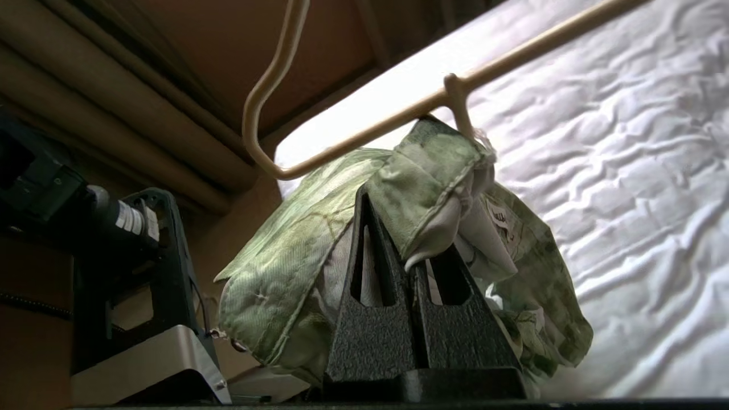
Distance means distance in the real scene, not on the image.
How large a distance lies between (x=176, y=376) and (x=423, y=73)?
0.715 m

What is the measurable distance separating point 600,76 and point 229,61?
1296 mm

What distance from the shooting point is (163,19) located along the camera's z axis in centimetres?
125.6

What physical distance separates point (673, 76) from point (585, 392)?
0.539 metres

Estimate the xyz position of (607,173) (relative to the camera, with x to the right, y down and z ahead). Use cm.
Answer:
(39.5, -5.3, 58.9)

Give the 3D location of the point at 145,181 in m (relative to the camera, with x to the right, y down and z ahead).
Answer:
(-0.831, -0.097, 1.386)

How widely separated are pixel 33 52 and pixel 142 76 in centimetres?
26.5

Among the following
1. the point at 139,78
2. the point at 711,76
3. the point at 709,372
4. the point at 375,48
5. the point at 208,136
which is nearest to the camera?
the point at 709,372

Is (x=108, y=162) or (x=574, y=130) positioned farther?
(x=108, y=162)

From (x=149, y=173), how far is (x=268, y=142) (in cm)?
55.7

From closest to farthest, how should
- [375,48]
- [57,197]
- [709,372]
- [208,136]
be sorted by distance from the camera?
[57,197] → [709,372] → [208,136] → [375,48]

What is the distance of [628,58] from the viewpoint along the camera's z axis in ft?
2.143

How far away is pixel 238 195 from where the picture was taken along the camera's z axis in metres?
1.671

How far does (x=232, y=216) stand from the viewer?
163.2 centimetres

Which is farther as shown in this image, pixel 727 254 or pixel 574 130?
pixel 574 130

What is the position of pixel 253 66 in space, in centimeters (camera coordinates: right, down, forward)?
(-45.9, -58.4, 151.8)

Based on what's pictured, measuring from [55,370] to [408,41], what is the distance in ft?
6.767

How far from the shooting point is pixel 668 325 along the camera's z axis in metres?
0.482

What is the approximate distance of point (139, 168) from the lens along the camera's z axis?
51.94 inches

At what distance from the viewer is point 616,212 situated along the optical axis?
0.560 m

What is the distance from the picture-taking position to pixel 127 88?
3.793ft

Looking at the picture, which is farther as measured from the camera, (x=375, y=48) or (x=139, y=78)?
(x=375, y=48)

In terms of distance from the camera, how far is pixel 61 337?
1.412 meters
